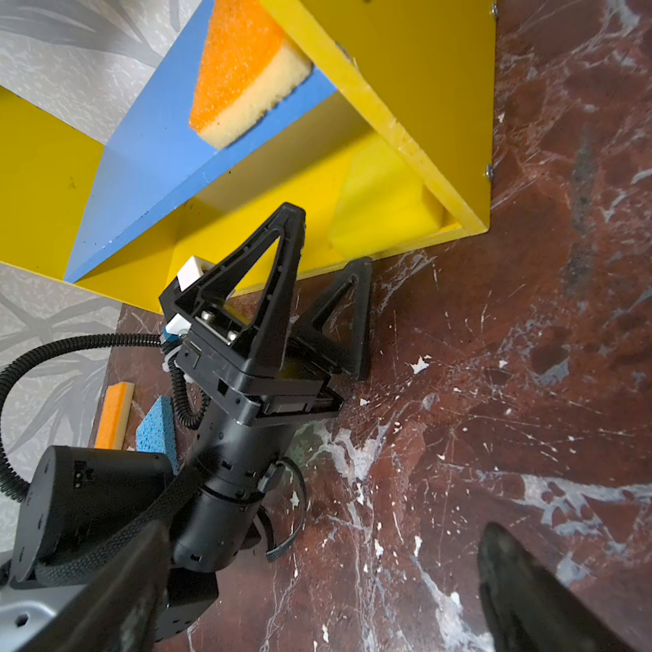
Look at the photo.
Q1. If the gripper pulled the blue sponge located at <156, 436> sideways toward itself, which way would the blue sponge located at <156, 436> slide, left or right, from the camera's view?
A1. right

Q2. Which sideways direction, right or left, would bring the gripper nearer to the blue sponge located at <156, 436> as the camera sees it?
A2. left

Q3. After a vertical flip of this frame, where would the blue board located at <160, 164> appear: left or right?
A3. left

